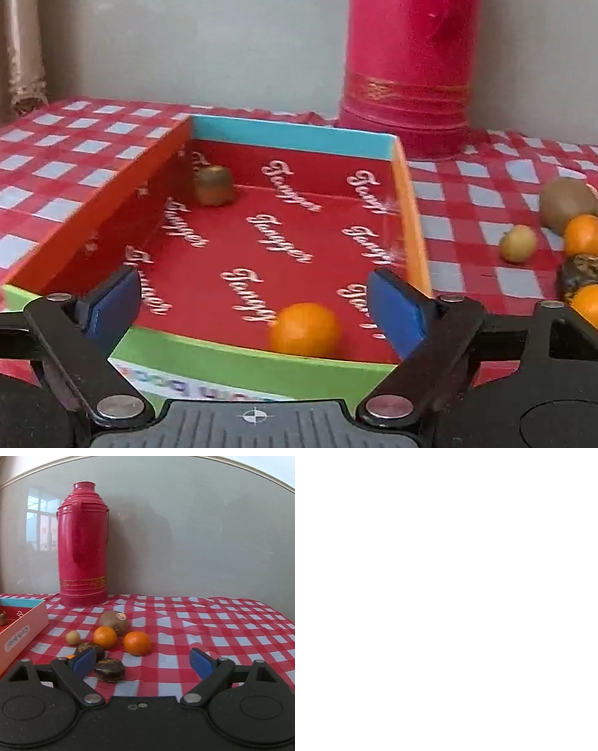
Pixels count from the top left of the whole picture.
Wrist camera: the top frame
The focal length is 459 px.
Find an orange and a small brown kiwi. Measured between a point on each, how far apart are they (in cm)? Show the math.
Orange: pixel (305, 330), depth: about 18.6 cm
Small brown kiwi: pixel (214, 186), depth: about 33.3 cm
Difference in the image plane: about 7.6 cm
Depth difference = 33.3 - 18.6 = 14.7 cm
Total distance = sqrt(difference in the image plane^2 + depth difference^2) = sqrt(7.6^2 + 14.7^2) = 16.5 cm
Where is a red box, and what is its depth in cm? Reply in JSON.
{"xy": [413, 226], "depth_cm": 21.0}
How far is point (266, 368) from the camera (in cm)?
13.5
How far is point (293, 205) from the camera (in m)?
0.343
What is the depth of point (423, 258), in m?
0.183
